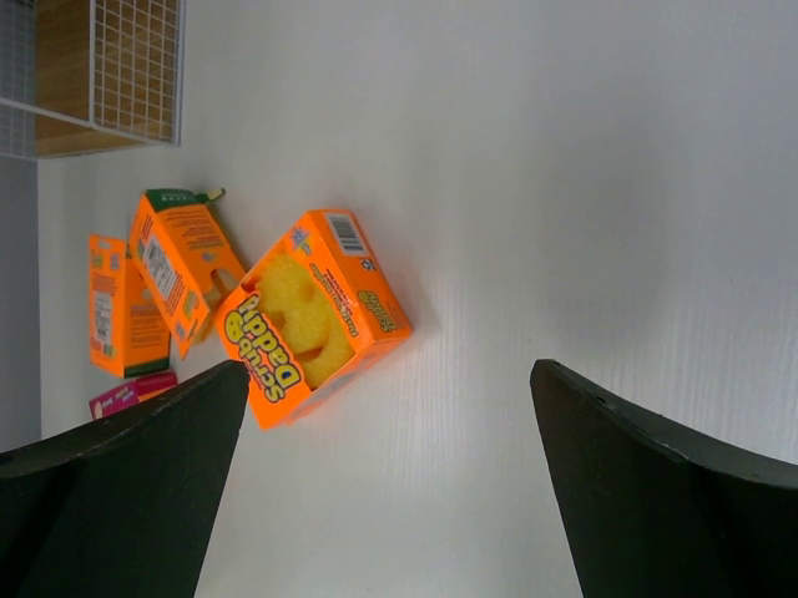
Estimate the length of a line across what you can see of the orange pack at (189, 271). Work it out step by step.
Actual span ≈ 13.1 cm
Edges: (169, 190), (206, 336)
Span in pixels = √((206 - 169)² + (336 - 190)²) = 151 px
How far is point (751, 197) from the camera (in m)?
0.226
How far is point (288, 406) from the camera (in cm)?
34.4
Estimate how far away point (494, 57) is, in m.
0.292
